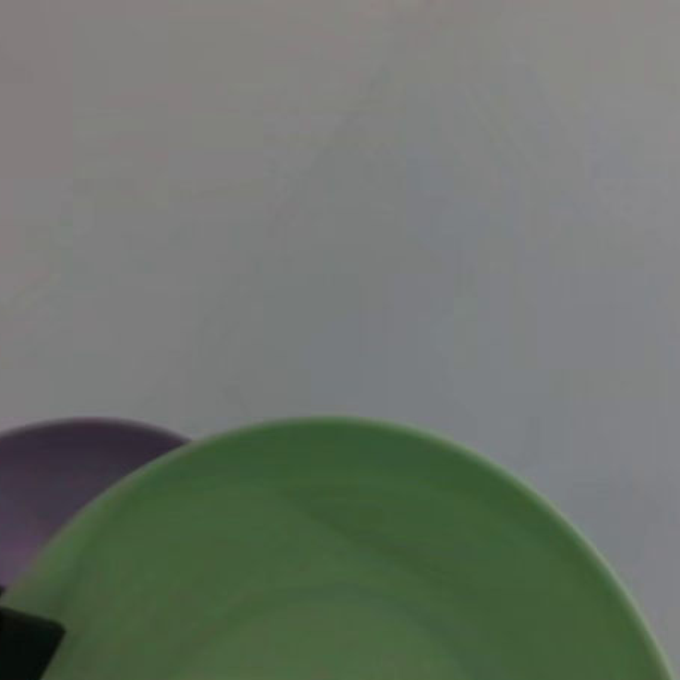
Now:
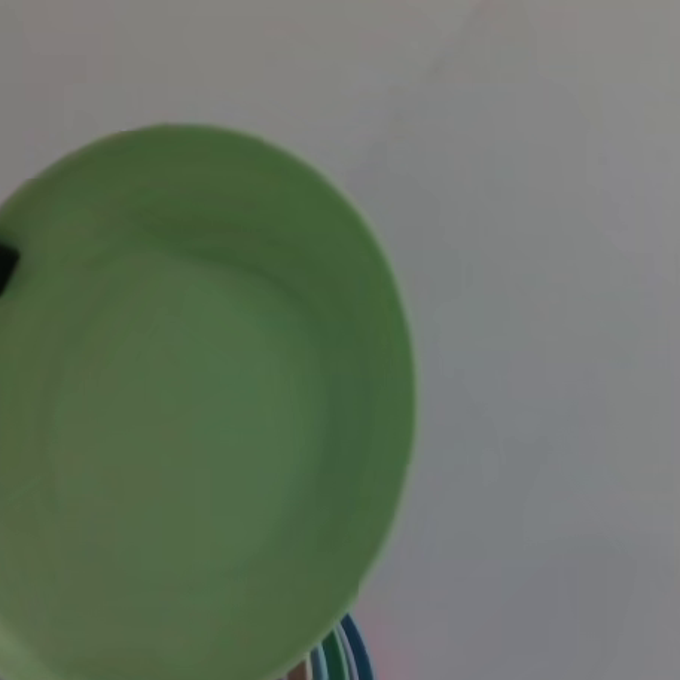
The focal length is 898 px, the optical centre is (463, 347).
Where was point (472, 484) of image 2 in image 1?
[493, 428]
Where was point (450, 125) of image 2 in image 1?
[459, 51]
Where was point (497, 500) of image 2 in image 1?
[519, 444]
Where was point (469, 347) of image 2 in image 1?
[486, 287]
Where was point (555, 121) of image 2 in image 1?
[571, 43]
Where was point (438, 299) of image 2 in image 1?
[452, 237]
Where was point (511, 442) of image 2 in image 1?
[531, 384]
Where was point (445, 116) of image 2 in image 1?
[454, 42]
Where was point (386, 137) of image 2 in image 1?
[392, 66]
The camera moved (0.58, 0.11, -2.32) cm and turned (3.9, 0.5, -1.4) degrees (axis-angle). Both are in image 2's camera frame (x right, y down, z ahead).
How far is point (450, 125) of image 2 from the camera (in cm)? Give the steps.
In image 1: (459, 51)
Lens distortion: small
Corrected for the turn = (459, 51) rotated by (-3.9, -0.5, 1.4) degrees = (458, 117)
Disparity in x = 458 - 450 = 8 px, too small to triangulate
Depth by eye ≈ 69.5 cm
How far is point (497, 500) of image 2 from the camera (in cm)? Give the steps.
In image 1: (519, 444)
Lens distortion: small
Corrected for the turn = (519, 444) rotated by (-3.9, -0.5, 1.4) degrees = (508, 508)
Disparity in x = 508 - 497 = 11 px
Pixels from centre = 508 - 463 = 45 px
Depth = (focal length * move right - pixels from centre * move ahead) / disparity = (898 * 0.58 - 45 * (-2.32)) / 11 = (520.84 - (-104.4)) / 11 = 625.24 / 11 = 56.8 cm
